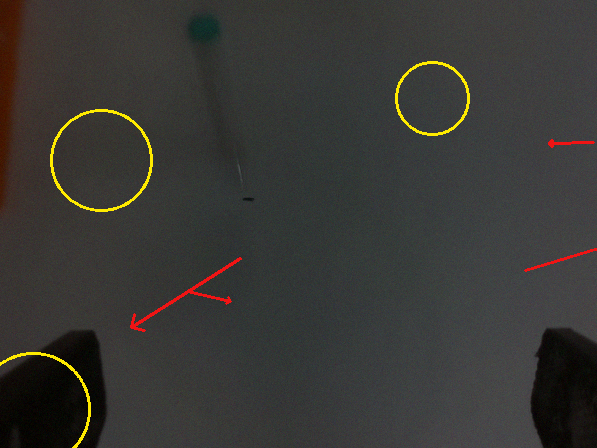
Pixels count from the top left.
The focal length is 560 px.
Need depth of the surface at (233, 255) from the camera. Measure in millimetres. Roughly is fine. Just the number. 382
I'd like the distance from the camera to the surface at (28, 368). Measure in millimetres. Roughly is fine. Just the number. 98
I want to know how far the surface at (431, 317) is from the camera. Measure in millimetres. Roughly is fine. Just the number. 371
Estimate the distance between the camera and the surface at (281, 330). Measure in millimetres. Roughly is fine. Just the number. 373
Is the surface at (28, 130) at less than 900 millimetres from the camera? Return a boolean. True
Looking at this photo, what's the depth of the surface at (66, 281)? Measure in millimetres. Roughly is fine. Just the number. 384
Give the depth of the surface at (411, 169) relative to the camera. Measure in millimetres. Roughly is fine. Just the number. 385
